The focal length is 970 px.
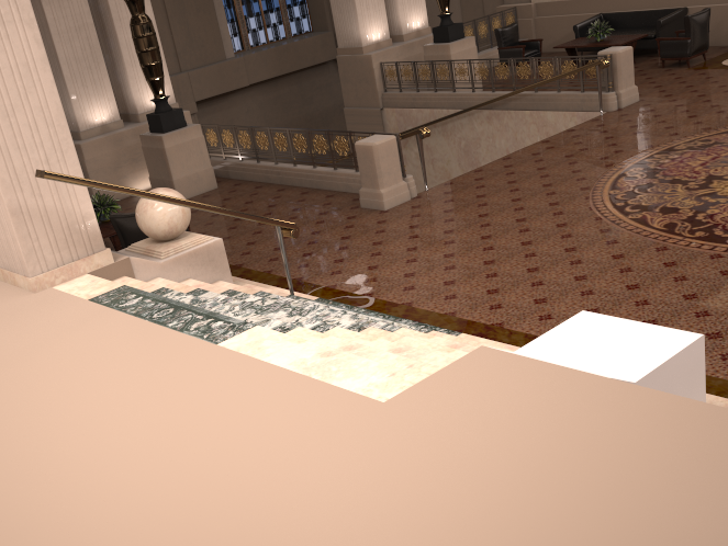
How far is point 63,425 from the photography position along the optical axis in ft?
17.6

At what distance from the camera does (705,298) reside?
308 inches

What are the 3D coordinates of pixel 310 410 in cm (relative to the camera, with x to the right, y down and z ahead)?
(-28, 72, 501)

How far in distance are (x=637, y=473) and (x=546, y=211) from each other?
6981mm

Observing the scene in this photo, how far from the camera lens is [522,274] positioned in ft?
29.7

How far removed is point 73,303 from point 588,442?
15.0ft

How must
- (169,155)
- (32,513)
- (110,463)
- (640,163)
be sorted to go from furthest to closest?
(169,155)
(640,163)
(110,463)
(32,513)

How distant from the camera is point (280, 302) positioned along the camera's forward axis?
8.16 m

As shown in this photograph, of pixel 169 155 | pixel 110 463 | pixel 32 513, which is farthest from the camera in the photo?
pixel 169 155

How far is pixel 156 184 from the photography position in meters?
14.5

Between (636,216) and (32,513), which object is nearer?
(32,513)

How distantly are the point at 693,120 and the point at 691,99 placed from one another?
130 cm

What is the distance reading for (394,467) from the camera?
4323 mm

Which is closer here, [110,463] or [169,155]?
[110,463]

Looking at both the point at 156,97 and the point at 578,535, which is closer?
the point at 578,535

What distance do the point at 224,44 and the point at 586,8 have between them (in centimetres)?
884

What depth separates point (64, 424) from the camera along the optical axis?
537 cm

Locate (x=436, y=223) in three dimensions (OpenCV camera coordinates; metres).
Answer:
(0.81, -0.55, 11.02)

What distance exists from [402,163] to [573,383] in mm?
7530

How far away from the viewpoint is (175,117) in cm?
1416

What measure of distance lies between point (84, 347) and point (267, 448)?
2.31 m

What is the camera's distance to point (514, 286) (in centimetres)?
879

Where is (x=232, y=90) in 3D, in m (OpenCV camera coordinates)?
(-3.18, -4.36, 23.93)
